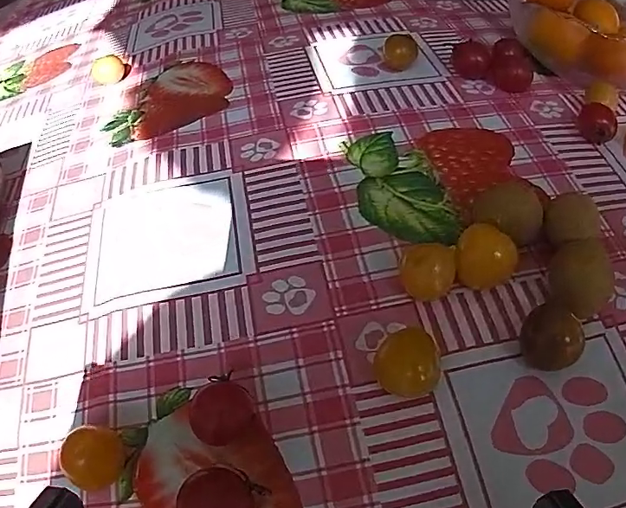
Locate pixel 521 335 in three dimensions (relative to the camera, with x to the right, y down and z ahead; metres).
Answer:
(0.069, 0.025, 0.165)

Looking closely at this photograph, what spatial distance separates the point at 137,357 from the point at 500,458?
13.0 cm

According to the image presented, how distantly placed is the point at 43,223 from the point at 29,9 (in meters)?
0.426

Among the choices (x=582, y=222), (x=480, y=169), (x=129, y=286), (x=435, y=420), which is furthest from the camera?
(x=480, y=169)

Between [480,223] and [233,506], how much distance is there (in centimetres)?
12.6

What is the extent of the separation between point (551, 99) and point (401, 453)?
0.219 meters

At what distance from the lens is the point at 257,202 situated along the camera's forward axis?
0.768 feet

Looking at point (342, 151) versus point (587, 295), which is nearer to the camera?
point (587, 295)

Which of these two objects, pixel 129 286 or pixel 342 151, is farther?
pixel 342 151

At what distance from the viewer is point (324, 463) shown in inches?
6.03

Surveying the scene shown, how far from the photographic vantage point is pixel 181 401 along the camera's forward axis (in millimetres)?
172

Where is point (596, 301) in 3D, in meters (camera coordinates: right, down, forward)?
(0.098, 0.013, 0.166)

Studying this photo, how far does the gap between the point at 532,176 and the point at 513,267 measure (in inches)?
2.78

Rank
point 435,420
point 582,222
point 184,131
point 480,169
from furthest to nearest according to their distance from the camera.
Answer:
1. point 184,131
2. point 480,169
3. point 582,222
4. point 435,420

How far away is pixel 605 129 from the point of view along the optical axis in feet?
0.760

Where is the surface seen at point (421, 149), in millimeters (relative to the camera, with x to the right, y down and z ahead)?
(51, -50, 247)

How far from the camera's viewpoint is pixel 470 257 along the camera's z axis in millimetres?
180

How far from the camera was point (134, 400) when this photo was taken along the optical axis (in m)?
0.174

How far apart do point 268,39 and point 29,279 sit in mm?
223

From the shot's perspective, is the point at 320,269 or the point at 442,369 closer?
the point at 442,369

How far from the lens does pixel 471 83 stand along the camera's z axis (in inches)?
11.26

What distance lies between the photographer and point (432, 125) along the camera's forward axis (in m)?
0.260

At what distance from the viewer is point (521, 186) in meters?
0.195
